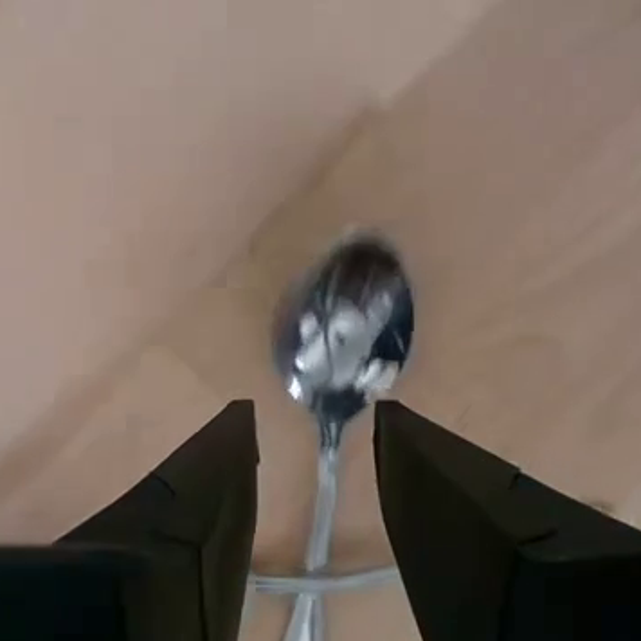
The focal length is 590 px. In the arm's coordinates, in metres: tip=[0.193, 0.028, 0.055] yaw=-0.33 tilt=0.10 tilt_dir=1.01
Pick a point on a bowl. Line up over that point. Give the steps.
Bowl: at (350, 337)
Spot straight below the gripper: (297, 364)
Gap right in the picture ≈ 0.013 m
Gap up in the picture ≈ 0.008 m
Picture right, in the arm's axes = (cos(yaw), sin(yaw)) = (cos(-0.33), sin(-0.33)) = (0.946, -0.324)
Picture up, in the arm's axes = (-sin(yaw), cos(yaw)) = (0.324, 0.946)
Move = gap right * picture right + gap up * picture up = 0.013 * (0.946, -0.324) + 0.008 * (0.324, 0.946) = (0.015, 0.003) m
Target = tip + move = (0.193, 0.028) + (0.015, 0.003) = (0.208, 0.031) m
Distance to move = sqrt(0.015^2 + 0.003^2) = 0.015 m
Already lined up (within 0.02 m)? 0.015 < 0.02, so yes
